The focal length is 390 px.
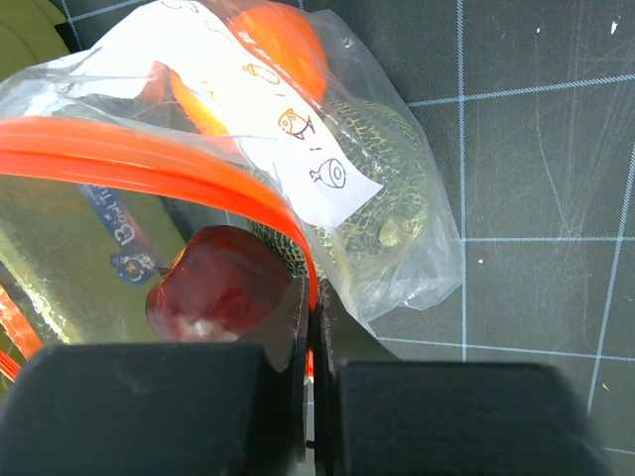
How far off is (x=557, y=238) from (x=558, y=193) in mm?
35

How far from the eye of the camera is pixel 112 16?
318 millimetres

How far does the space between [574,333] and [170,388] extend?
365mm

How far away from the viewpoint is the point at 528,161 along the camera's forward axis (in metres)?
0.267

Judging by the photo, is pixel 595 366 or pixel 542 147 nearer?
pixel 542 147

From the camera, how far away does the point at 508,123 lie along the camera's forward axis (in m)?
0.261

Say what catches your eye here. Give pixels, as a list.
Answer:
- mottled melon (387, 178)
- zipper (149, 159)
- dark red apple (213, 283)

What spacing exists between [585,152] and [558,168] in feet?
0.060

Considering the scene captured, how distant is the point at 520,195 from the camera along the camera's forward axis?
0.280m

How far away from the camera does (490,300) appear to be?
326 mm

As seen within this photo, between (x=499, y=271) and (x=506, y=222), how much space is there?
0.142ft

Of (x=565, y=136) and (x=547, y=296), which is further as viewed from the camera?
(x=547, y=296)

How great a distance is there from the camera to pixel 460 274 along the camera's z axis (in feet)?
1.056

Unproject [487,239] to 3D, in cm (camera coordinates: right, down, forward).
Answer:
(13.2, 0.1, 30.2)

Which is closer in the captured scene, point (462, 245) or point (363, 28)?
point (363, 28)

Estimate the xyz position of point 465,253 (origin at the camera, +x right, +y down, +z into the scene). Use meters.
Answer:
(0.119, 0.013, 0.313)

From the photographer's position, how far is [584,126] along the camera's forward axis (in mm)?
248

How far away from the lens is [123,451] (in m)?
0.029
